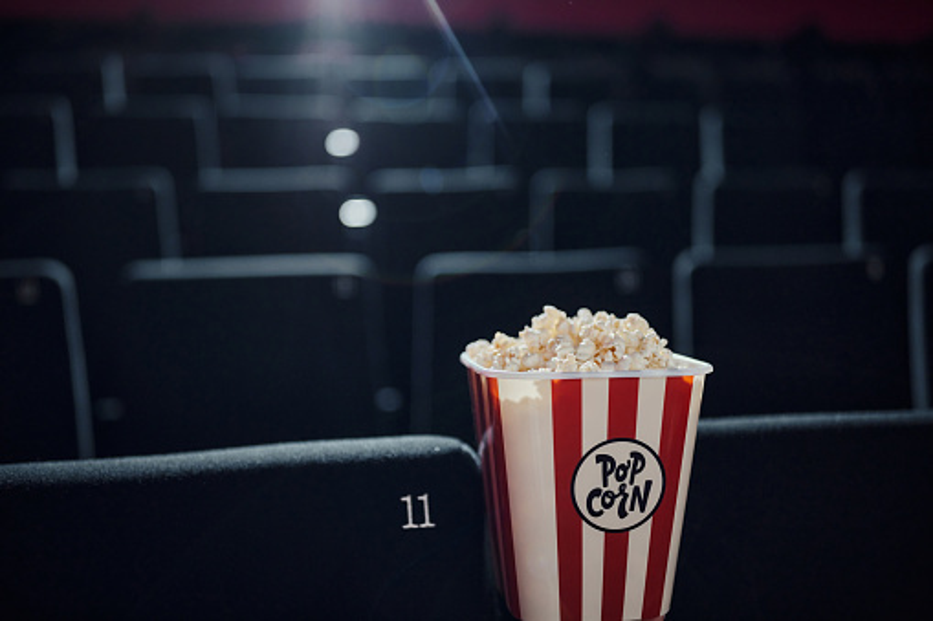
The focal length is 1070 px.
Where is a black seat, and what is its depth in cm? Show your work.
Location: (250, 354)
Endpoints: (118, 369), (382, 336)
Apparent size = sqrt((382 - 118)^2 + (369 - 336)^2) = 266 px
Real size: about 48.0 cm
Depth = focal length * real size / apparent size = 1070 * 48.0 / 266 = 193.1 cm
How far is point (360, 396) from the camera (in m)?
1.975
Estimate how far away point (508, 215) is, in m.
2.642
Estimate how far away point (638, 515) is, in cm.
119.0
